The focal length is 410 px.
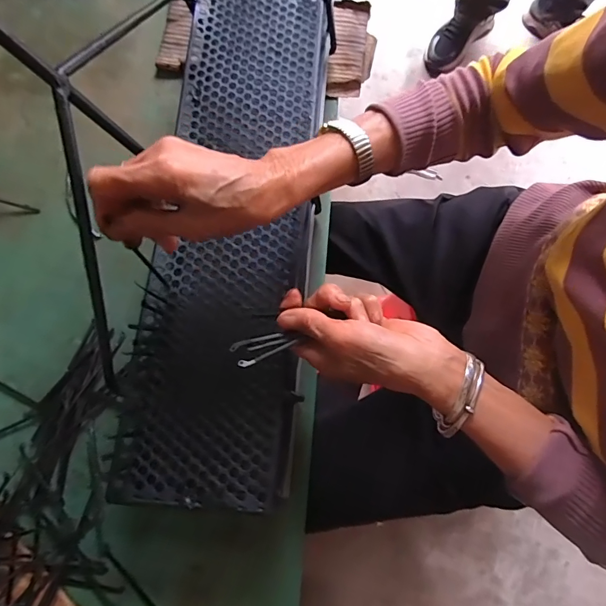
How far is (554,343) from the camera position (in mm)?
337

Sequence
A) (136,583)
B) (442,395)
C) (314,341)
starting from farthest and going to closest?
(136,583) > (314,341) > (442,395)

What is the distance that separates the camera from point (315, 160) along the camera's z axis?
1.035ft

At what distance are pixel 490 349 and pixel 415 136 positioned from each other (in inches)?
8.95

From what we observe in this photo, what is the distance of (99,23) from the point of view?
1.912 ft

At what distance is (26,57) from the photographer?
0.270 metres

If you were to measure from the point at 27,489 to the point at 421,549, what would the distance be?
2.783ft

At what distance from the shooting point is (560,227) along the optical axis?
365mm

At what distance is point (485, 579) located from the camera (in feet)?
3.125

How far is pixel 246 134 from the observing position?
431 mm

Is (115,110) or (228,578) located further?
(115,110)

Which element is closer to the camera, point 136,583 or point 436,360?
point 436,360

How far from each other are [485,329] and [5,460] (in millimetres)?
523

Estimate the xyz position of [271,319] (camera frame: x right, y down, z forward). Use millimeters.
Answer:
(-27, 14, 389)

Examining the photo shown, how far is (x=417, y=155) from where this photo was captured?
1.136 feet

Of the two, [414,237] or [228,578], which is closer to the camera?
[228,578]

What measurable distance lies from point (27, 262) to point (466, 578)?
108.2 centimetres

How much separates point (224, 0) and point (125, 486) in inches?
20.05

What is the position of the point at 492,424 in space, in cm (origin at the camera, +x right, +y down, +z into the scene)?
(13.6, 8.6, 28.4)

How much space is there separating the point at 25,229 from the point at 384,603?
1.021 metres

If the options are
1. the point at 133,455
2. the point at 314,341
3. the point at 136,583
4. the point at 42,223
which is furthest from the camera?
the point at 42,223

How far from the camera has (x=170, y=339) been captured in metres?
0.398

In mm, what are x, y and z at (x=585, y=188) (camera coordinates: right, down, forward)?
(291, -118, 387)
